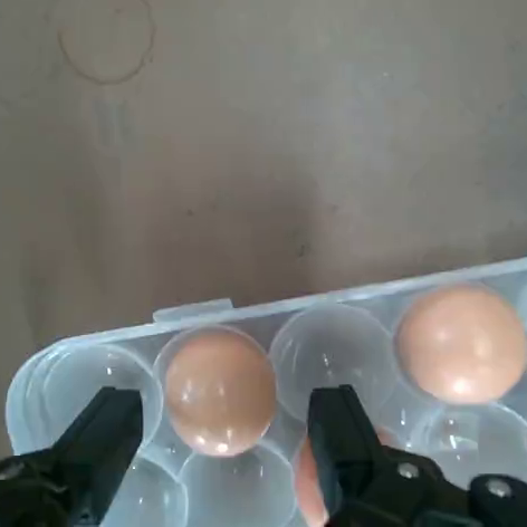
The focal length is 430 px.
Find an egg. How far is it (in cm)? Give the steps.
Position in the image: (461, 342)
Endpoints: (452, 287), (471, 403)
Size in pixels = sqrt((471 - 452)**2 + (403 - 287)**2) = 118 px
True size ~ 3.9 cm
Distance = focal length * true size / size in pixels = 430 * 3.9 / 118 = 14.2 cm
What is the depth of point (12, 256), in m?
0.200
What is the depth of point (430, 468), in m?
0.093
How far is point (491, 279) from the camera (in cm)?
15.8
